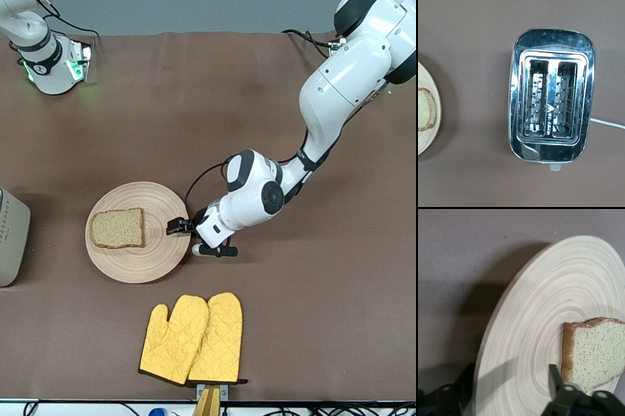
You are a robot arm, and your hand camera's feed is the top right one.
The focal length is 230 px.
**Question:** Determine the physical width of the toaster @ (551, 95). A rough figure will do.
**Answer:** Best guess: 6 inches.

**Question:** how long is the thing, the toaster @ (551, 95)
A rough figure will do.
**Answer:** 10 inches end to end.

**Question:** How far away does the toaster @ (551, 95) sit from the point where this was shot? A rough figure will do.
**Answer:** I'd say 17 inches.

